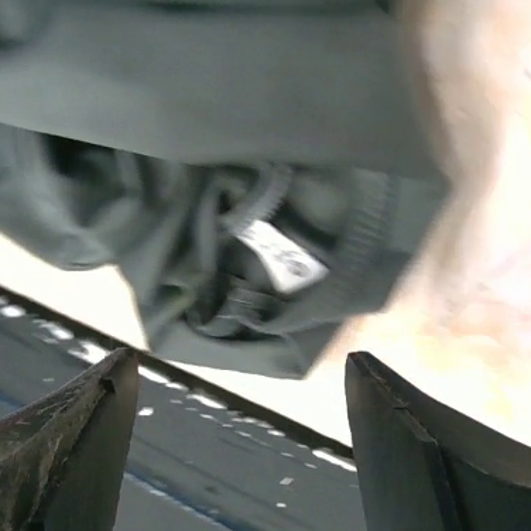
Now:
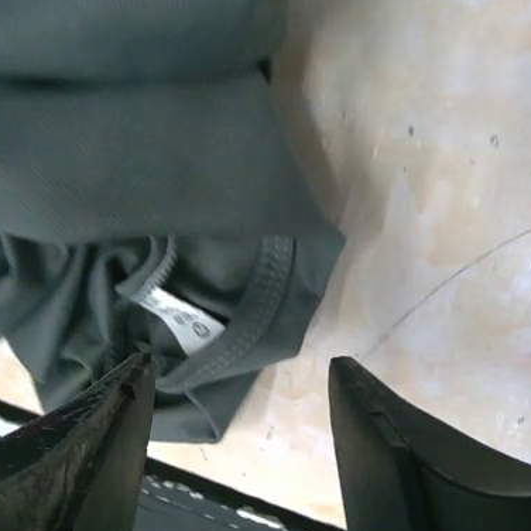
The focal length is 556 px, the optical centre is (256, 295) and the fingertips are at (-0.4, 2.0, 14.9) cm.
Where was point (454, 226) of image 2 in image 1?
out of view
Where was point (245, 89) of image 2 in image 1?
[364, 23]
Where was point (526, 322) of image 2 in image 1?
out of view
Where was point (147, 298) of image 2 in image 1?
[247, 231]
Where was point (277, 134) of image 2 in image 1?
[398, 72]
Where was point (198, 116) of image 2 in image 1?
[318, 47]
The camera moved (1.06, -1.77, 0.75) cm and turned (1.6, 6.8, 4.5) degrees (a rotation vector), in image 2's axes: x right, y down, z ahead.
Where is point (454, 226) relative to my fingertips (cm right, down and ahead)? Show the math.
Same point in image 1: out of view, so can't triangulate
Depth by eye ≈ 17.9 cm
Right of the camera = (x - centre x) · depth / focal length = (454 - 256) · 17.9 / 556 = 6.4 cm
Down from the camera = (y - centre y) · depth / focal length = (226 - 295) · 17.9 / 556 = -2.2 cm
Offset = (right, down, depth) - fingertips = (6.4, -2.2, 17.9) - (-0.4, 2.0, 14.9) = (6.8, -4.2, 3.0) cm
Would the fingertips close on that exact spot? no
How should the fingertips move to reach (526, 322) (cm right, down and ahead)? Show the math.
Same point in image 1: out of view, so can't triangulate
Depth by eye ≈ 18.0 cm
Right of the camera = (x - centre x) · depth / focal length = (526 - 256) · 18.0 / 556 = 8.7 cm
Down from the camera = (y - centre y) · depth / focal length = (322 - 295) · 18.0 / 556 = 0.9 cm
Offset = (right, down, depth) - fingertips = (8.7, 0.9, 18.0) - (-0.4, 2.0, 14.9) = (9.1, -1.1, 3.1) cm
Would the fingertips close on that exact spot? no
